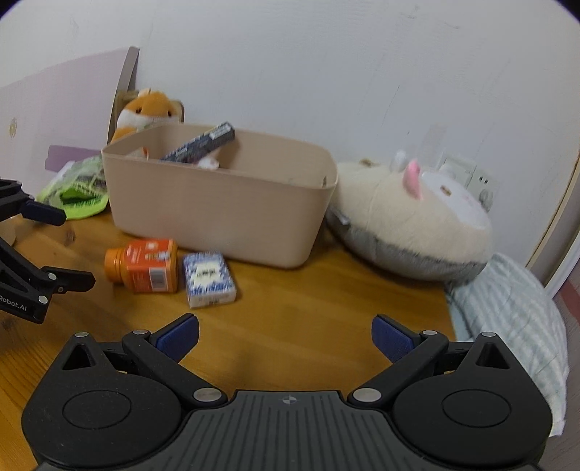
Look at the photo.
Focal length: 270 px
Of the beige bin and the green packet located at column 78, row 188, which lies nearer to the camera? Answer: beige bin
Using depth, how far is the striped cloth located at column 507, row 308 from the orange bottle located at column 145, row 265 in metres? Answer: 0.513
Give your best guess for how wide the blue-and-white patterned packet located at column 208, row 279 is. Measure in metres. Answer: 0.048
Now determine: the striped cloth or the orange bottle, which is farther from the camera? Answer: striped cloth
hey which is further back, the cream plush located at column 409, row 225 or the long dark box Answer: long dark box
